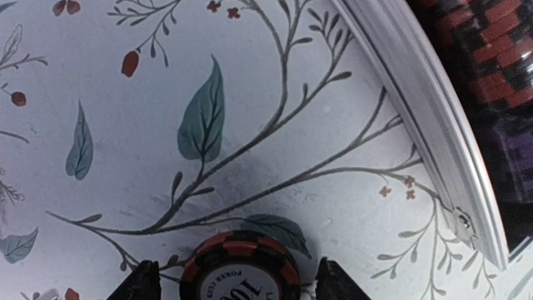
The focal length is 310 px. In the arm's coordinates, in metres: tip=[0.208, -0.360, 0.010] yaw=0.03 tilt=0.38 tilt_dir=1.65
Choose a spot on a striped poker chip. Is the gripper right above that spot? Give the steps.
Striped poker chip: at (238, 286)
Spot straight below the gripper: (238, 276)
Gap right in the picture ~ 0.000 m
Gap up in the picture ~ -0.002 m
Picture right, in the arm's axes = (cos(yaw), sin(yaw)) = (cos(0.03), sin(0.03)) = (1.000, 0.030)
Picture up, in the arm's axes = (-sin(yaw), cos(yaw)) = (-0.030, 1.000)
Move = gap right * picture right + gap up * picture up = 0.000 * (1.000, 0.030) + (-0.002) * (-0.030, 1.000) = (0.000, -0.002) m
Target = tip + move = (0.208, -0.360) + (0.000, -0.002) = (0.208, -0.362) m
Distance to move = sqrt(0.000**2 + (-0.002)**2) = 0.002 m
Lined up (within 0.02 m)? 0.002 < 0.02, so yes
